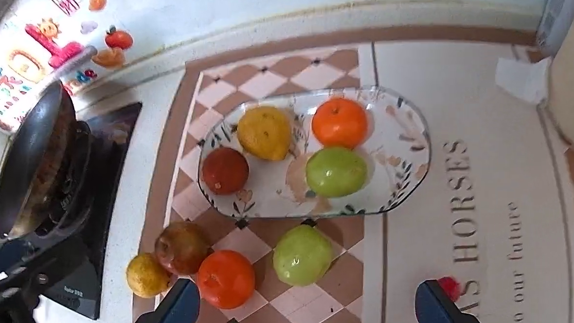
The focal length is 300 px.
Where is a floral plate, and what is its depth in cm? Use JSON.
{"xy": [396, 148], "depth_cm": 32.4}
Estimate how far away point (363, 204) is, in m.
0.304
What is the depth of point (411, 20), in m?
0.375
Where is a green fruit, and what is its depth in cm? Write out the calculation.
Pixel: (304, 253)
Opposite edges: (279, 278), (323, 235)
Apparent size = sqrt((323 - 279)^2 + (278 - 235)^2) = 62 px
Actual size ≈ 5.9 cm
Depth = focal length * actual size / apparent size = 300 * 5.9 / 62 = 28.5 cm
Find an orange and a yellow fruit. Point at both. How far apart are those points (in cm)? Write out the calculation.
Orange: at (339, 123), depth ≈ 30.2 cm
Yellow fruit: at (263, 128), depth ≈ 31.1 cm
Offset across the image ≈ 7.9 cm
Depth offset = 31.1 - 30.2 = 0.9 cm
Distance = sqrt(offset across the image^2 + depth offset^2) = sqrt(7.9^2 + 0.9^2) = 8.0 cm
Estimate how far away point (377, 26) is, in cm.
39.5
